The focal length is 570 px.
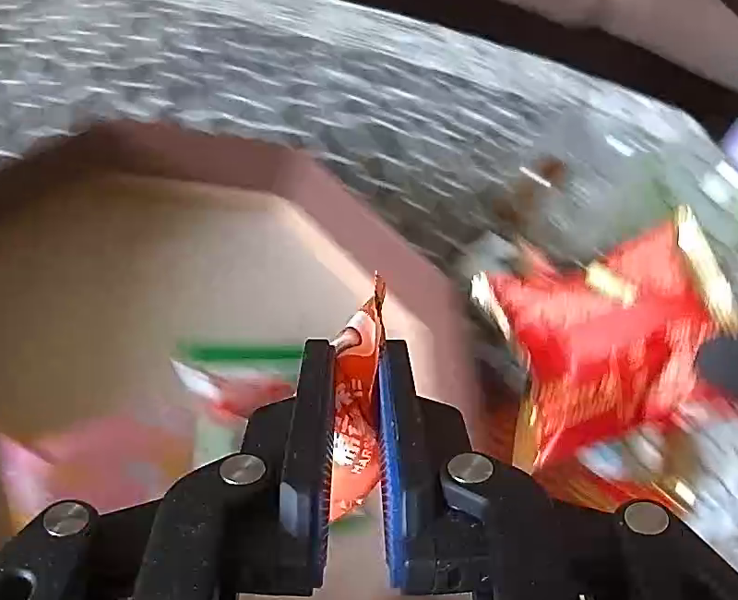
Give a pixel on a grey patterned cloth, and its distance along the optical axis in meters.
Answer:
(172, 55), 0.390 meters

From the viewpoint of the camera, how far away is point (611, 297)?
0.173 m

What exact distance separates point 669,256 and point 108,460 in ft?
0.729

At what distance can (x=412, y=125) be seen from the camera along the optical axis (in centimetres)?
43.6

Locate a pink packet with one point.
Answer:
[99, 462]

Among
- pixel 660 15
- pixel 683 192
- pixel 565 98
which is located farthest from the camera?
pixel 660 15

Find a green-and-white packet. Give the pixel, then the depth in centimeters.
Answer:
(232, 374), 25.4 centimeters

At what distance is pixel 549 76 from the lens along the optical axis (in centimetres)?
56.5

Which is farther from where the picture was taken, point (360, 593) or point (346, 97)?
point (346, 97)

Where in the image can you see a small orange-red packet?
[354, 434]

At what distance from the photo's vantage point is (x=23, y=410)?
21.0 cm

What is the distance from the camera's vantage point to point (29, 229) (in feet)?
0.822

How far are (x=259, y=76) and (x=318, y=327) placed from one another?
225 mm

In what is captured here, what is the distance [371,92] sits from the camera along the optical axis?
44.1 cm

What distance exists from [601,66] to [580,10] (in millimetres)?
155

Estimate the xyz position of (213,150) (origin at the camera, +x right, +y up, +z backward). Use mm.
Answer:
(-80, 75, -276)

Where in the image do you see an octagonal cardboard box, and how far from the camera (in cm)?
(302, 175), 29.1 cm

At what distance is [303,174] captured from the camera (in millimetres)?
291

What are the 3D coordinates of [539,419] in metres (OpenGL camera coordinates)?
(0.051, -0.037, -0.164)

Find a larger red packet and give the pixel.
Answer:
[606,342]

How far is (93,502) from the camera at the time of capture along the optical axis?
7.57 inches

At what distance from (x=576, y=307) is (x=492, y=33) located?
1.006 meters

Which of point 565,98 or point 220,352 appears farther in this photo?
point 565,98
